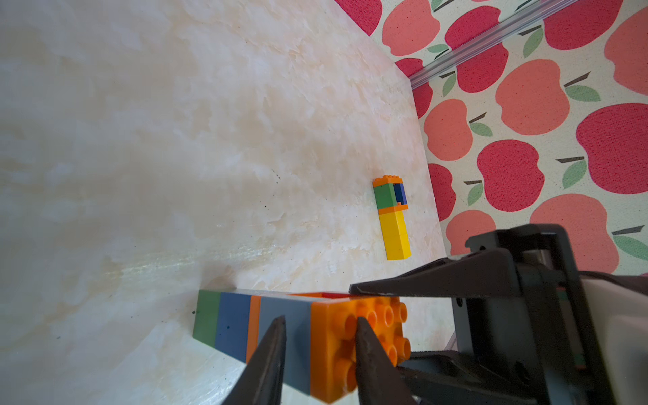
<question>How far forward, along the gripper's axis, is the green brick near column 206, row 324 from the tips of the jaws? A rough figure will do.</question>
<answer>About 4cm.</answer>
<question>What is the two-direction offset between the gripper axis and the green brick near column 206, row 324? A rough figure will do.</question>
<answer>Move the gripper 8cm to the left and 6cm down.</answer>
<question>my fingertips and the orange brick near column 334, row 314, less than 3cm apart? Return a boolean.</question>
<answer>true</answer>
